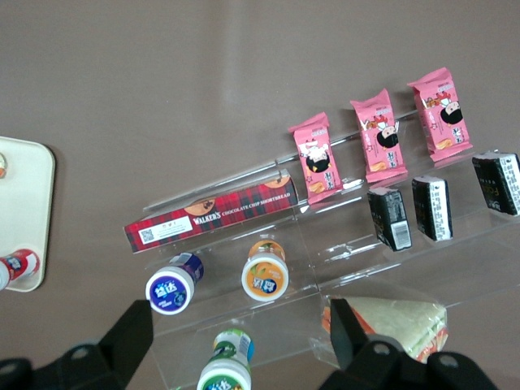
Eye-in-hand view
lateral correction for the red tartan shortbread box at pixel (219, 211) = left
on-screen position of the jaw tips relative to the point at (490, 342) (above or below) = above
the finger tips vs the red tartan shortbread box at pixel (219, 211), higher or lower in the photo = lower
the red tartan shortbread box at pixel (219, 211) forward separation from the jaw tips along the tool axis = 26.1 cm
